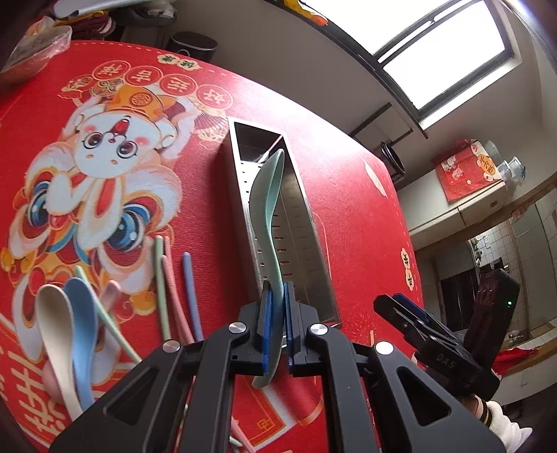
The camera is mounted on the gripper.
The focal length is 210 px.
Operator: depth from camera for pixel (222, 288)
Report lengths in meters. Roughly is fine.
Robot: 0.21m
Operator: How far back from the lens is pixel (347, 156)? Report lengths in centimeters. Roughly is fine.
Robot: 50cm
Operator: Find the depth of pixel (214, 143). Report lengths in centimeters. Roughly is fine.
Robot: 27cm
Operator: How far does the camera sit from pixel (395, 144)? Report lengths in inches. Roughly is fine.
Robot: 56in
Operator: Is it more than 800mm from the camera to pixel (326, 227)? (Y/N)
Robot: N
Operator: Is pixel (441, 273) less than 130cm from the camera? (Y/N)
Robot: N
